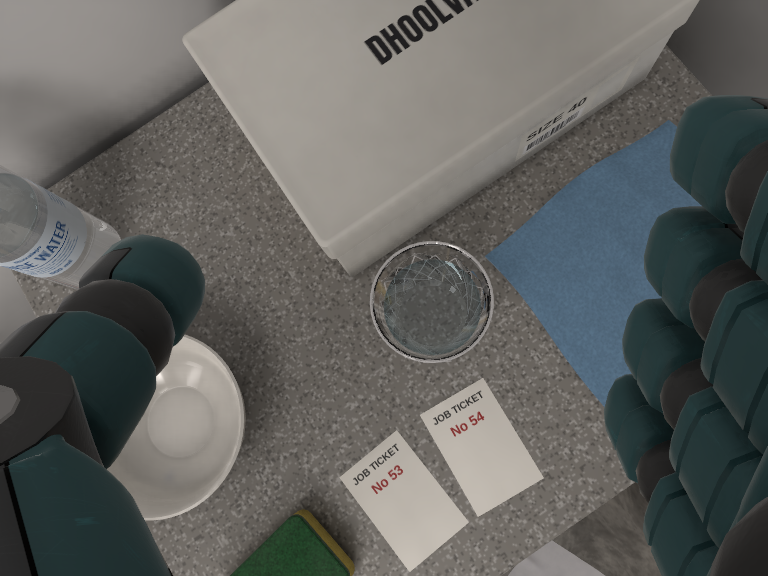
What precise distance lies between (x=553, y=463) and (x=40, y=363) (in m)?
0.43

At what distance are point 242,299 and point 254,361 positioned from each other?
55mm

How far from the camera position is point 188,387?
0.52 metres

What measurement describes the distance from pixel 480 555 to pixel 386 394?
0.14m

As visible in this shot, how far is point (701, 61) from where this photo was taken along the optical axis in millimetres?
1167

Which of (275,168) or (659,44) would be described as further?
(659,44)

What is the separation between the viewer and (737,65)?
1.09 meters

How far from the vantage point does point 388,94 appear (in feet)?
1.40

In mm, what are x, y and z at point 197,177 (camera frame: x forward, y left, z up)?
(561, 170, 101)

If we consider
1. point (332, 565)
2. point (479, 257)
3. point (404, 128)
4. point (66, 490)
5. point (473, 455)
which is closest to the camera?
point (66, 490)

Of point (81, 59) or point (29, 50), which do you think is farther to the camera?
point (81, 59)

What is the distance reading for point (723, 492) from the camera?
0.13 metres

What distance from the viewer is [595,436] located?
48.3cm

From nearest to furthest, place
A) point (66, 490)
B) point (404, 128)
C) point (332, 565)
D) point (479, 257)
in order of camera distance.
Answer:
point (66, 490)
point (404, 128)
point (332, 565)
point (479, 257)

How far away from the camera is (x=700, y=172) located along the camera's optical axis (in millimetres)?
136

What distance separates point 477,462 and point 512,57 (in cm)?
30.5

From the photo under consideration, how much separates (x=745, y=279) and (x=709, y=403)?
0.03 meters

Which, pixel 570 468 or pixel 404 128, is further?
pixel 570 468

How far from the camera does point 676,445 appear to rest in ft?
0.48

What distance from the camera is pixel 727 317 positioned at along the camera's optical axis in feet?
0.41

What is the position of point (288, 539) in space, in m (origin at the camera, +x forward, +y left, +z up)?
(0.461, 0.072, -0.189)

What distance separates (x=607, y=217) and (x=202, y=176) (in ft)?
1.18

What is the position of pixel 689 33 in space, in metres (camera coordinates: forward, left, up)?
(1.150, -0.572, 0.477)
